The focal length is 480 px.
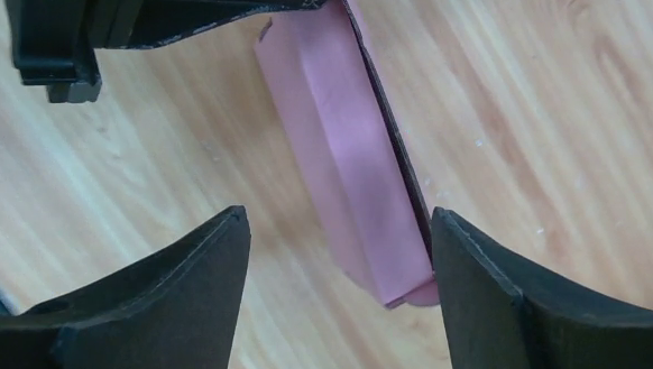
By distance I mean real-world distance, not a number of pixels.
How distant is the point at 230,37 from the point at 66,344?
0.718ft

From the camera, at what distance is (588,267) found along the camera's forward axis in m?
0.304

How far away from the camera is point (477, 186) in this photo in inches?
11.17

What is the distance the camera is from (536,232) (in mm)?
294

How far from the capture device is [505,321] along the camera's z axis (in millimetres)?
80

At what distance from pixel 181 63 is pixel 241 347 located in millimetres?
151

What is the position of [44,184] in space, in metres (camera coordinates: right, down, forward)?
(-0.136, 0.000, 0.235)

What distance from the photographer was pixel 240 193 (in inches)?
10.04

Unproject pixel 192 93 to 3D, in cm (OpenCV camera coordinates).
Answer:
(-6.8, -4.7, 24.7)

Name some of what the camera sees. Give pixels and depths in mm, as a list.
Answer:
- box (349, 160): 179 mm

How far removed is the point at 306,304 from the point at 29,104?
0.559 feet

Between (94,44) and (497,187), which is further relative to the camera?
(497,187)

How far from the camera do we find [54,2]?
0.088m

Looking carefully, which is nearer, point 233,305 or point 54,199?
point 233,305

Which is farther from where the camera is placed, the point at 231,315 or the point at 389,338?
the point at 389,338

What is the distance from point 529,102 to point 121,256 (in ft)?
0.805

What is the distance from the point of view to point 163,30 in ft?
0.438

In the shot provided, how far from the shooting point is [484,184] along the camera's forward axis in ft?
0.934
